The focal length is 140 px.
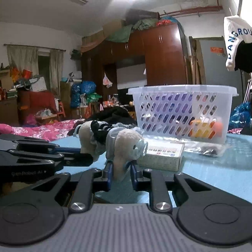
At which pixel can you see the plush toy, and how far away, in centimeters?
[123,142], 13.6 centimeters

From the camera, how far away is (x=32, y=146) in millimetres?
184

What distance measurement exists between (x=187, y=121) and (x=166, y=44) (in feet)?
8.535

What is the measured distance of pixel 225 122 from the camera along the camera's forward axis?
0.828ft

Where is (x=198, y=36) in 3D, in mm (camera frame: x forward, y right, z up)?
(2377, 1567, 1926)

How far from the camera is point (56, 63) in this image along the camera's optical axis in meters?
3.430

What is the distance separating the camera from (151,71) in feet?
8.607

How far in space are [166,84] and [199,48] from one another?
3.612 ft

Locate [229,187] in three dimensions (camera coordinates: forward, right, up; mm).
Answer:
(135, 132, -76)

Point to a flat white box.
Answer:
[164, 155]

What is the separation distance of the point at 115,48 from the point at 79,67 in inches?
54.65

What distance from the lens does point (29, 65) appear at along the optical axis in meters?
2.820

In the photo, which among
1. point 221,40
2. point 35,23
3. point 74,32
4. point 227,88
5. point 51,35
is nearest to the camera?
point 227,88

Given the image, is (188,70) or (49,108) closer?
(188,70)

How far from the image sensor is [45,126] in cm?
175.6

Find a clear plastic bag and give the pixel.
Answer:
[206,149]

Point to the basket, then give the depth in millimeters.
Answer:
(181, 112), 303 millimeters

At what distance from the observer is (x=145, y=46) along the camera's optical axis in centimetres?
256.7

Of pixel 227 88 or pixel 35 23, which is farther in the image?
pixel 35 23

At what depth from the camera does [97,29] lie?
3.598 meters

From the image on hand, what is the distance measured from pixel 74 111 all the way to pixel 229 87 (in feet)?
11.627
